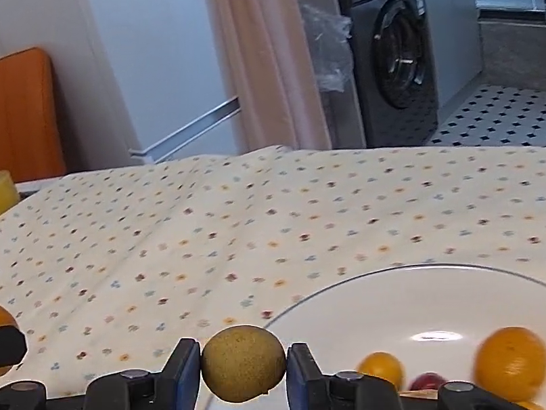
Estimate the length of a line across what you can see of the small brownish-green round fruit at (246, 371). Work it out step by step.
True size ≈ 2.1 cm
Edge pixels: (229, 327), (257, 397)
Size in pixels = √((257 − 229)² + (397 − 327)²) = 75 px
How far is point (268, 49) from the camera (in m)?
1.234
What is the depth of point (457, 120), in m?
2.175
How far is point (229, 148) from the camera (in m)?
1.297
